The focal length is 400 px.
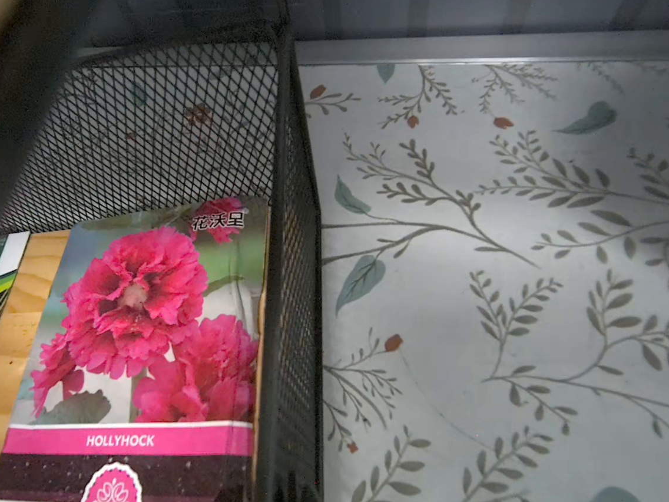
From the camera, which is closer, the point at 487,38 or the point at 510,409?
the point at 510,409

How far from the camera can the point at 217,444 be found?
14.7 cm

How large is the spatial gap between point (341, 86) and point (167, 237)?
137mm

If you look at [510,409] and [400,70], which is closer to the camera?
[510,409]

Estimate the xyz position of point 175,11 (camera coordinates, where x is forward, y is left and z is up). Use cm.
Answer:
(31.7, 13.1, 18.1)

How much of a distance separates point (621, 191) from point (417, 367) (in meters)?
0.118

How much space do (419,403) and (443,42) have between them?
200 millimetres

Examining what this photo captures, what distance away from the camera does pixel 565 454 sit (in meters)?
0.157

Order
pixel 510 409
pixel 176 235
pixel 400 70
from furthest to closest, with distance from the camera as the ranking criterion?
pixel 400 70, pixel 176 235, pixel 510 409

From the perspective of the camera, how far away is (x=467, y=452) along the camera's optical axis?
6.22 inches

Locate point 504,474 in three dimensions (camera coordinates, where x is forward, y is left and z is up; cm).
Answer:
(15.4, -6.2, -7.8)

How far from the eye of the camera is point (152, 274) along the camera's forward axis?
18.1 centimetres

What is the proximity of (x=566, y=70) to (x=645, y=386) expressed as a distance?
0.154 meters

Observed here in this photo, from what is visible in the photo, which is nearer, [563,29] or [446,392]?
[446,392]

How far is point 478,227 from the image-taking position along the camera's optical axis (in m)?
0.201

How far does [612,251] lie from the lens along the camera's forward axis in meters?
0.191

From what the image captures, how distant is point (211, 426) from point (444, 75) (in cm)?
21.5

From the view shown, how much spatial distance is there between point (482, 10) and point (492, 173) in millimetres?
117

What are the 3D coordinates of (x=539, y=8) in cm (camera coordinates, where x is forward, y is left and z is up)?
(26.6, -11.7, 13.1)

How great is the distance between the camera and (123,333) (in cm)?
16.7

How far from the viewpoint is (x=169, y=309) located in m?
0.172

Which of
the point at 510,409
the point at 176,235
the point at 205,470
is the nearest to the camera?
the point at 205,470

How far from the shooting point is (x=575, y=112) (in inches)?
8.86
